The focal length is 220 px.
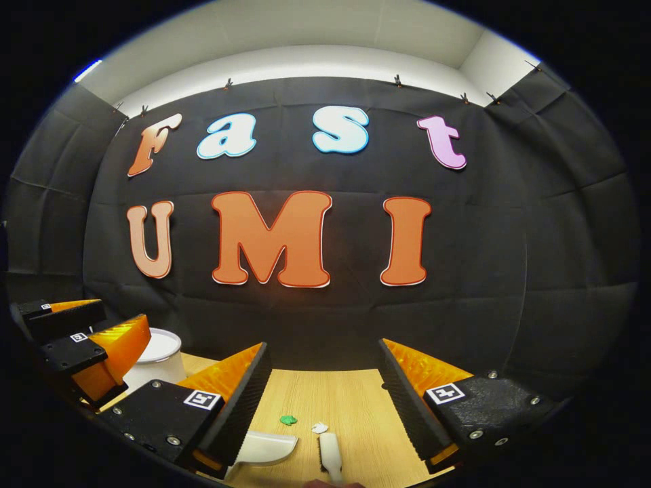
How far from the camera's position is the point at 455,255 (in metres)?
0.611

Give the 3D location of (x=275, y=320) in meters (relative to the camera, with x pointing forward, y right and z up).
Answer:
(0.590, -0.145, -0.257)

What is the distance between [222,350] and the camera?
0.586 meters

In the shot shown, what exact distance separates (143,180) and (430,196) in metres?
0.977

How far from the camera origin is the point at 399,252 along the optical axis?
0.596 m

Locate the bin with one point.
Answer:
[159,355]

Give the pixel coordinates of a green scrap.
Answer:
(287, 420)

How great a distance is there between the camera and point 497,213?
62.3 cm

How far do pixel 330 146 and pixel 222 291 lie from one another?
589 millimetres

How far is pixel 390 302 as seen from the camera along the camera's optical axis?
60.0cm

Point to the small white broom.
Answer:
(329,455)

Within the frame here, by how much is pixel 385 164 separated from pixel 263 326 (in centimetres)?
66.3

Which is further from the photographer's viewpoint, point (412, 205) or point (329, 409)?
point (412, 205)

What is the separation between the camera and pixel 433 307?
23.92 inches

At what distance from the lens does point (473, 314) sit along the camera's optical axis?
61.7 centimetres

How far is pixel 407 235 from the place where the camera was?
0.597 metres

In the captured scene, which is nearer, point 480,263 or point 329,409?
point 329,409

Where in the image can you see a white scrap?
(319, 427)

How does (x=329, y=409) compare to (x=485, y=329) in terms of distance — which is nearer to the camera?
(x=329, y=409)

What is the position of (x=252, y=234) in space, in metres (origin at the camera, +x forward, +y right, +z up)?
(0.573, -0.200, 0.029)

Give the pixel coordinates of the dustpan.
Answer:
[264, 447]

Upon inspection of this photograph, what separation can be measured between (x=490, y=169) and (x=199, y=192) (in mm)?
1051
